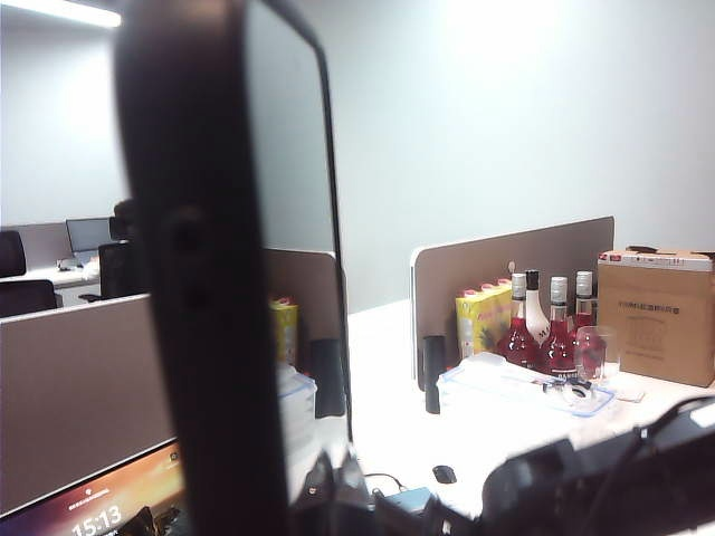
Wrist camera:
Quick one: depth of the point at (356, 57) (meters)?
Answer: 3.09
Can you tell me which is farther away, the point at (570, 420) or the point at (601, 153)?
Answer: point at (601, 153)
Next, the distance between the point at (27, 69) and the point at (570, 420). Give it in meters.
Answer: 4.09
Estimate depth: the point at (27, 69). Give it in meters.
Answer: 3.47
